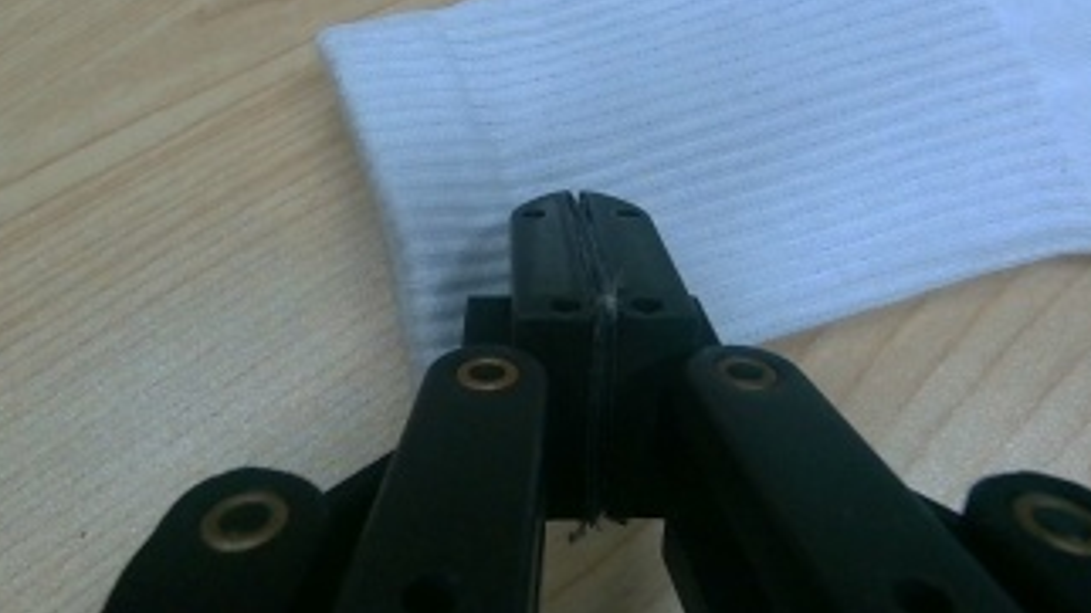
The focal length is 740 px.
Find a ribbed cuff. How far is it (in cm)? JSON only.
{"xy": [767, 79], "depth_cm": 10.7}
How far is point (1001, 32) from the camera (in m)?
0.10
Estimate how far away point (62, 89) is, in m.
0.13
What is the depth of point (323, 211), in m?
0.12
